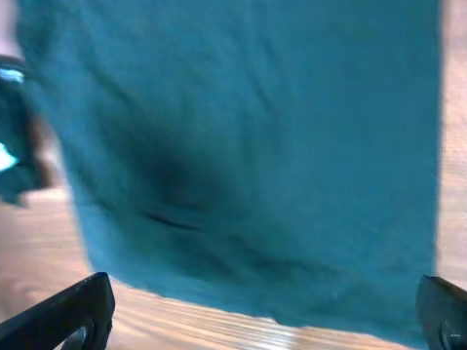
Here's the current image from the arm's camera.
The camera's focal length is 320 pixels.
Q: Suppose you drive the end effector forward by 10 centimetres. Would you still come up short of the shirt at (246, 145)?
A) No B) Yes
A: B)
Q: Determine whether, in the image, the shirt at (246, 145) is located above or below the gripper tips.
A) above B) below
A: A)
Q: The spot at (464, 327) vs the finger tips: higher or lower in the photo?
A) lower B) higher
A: A)
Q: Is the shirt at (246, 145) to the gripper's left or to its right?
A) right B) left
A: B)
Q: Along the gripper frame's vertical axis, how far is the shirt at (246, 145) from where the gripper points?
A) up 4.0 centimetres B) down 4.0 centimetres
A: B)
